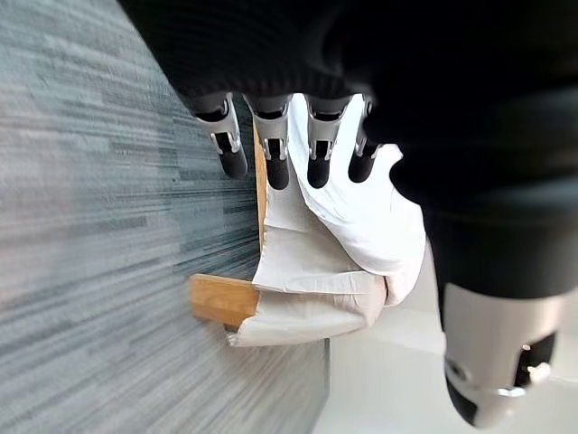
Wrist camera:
Of the point at column 236, row 47 and the point at column 238, row 263, the shallower in depth is the point at column 236, row 47.
The Euclidean distance from the point at column 85, row 278 to the point at column 236, row 47 measures 62.1 cm.
In this photo, of the point at column 85, row 278 and the point at column 489, row 139, the more distant one is the point at column 85, row 278.
Of the point at column 203, row 394 and the point at column 454, row 394, the one sitting further away is the point at column 203, row 394.
The distance of the point at column 489, row 139 from the point at column 454, row 394 is about 6.7 cm.
The camera sees the point at column 379, row 306 at a depth of 60.3 cm.
